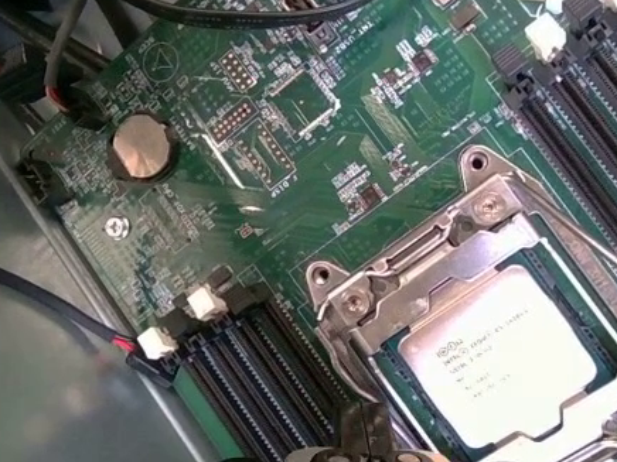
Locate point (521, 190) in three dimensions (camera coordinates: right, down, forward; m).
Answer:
(0.058, -0.011, 0.151)

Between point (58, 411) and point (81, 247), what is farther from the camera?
point (81, 247)

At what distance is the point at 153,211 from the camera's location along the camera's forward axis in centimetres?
18.1

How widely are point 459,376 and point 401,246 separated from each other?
0.131 ft

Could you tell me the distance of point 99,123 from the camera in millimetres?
184

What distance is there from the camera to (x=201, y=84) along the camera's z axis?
17.7 cm

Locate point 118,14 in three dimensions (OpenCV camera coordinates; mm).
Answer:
(-67, -76, 201)

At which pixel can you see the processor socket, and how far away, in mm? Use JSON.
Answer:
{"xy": [432, 263], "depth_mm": 155}

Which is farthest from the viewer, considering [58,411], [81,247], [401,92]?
[81,247]

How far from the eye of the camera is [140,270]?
183 mm

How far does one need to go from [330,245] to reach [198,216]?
43 mm

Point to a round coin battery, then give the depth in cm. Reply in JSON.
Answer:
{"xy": [142, 147], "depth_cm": 17.7}

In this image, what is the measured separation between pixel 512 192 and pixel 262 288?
0.077 metres

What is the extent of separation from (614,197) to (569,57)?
38 millimetres

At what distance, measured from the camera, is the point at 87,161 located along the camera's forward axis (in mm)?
187

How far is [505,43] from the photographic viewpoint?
155mm

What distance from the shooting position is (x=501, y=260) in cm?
14.9

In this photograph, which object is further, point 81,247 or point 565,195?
point 81,247

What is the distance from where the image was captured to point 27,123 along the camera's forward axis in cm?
19.8

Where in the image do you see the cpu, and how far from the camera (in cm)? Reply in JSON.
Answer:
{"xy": [503, 353], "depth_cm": 14.9}
